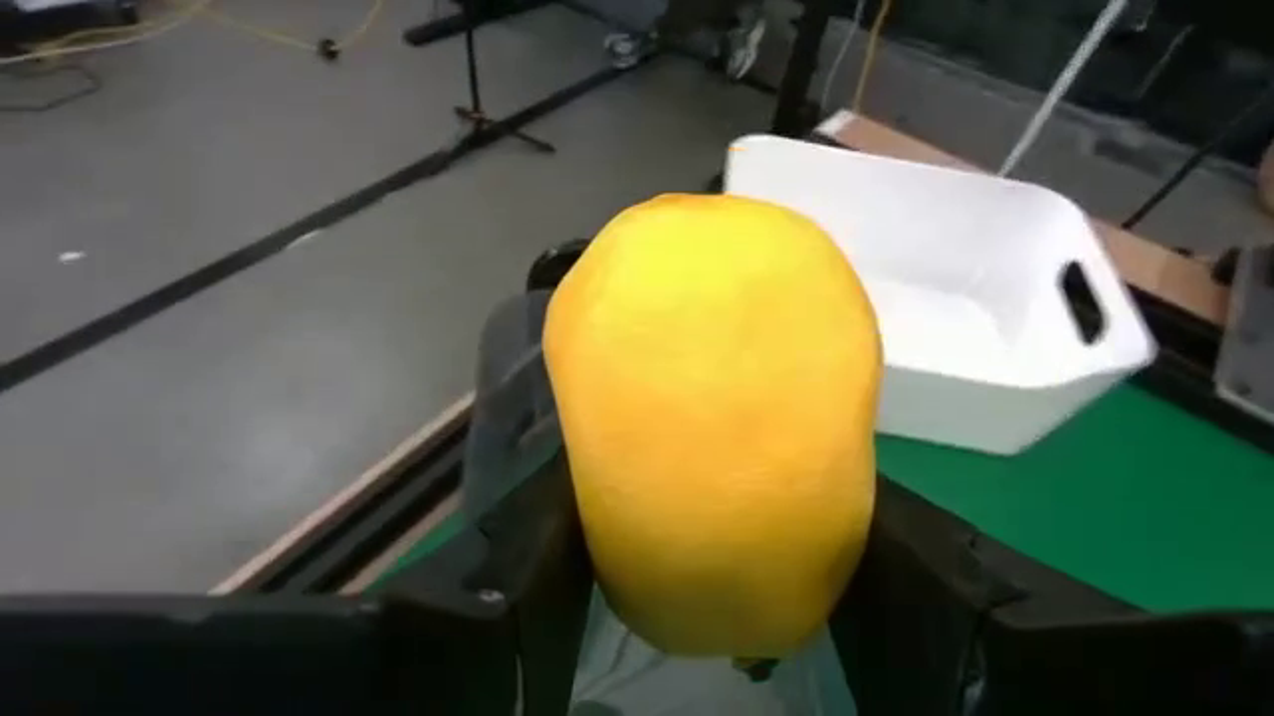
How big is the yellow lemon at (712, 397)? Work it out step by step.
True span: about 6.1 cm
Endpoints: (712, 195), (712, 655)
Apparent span = 655 - 195 = 460 px
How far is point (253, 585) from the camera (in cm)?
25.1
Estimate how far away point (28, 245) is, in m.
1.599
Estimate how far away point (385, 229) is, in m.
1.769
